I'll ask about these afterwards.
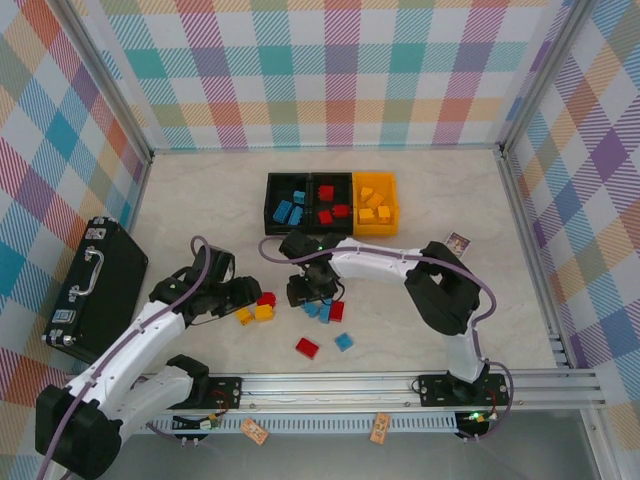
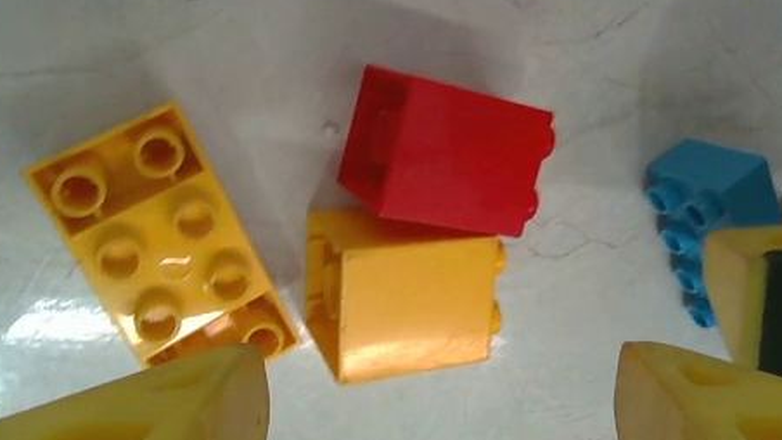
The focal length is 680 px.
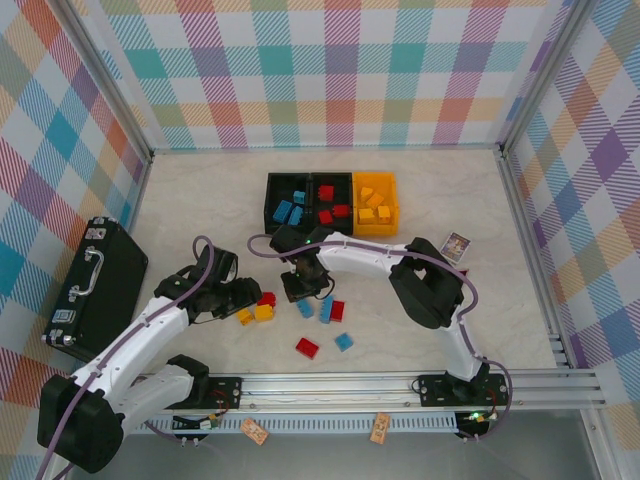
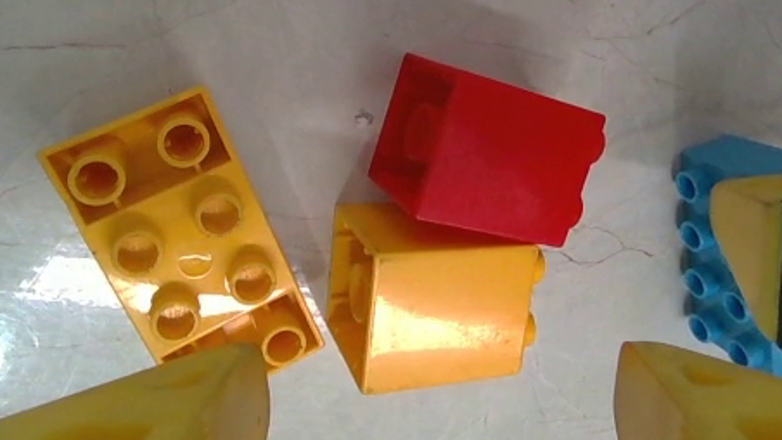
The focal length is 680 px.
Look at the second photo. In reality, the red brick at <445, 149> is 3 cm wide.
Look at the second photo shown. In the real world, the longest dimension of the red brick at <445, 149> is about 5 cm.
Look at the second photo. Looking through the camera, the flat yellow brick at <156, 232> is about 14 cm away.
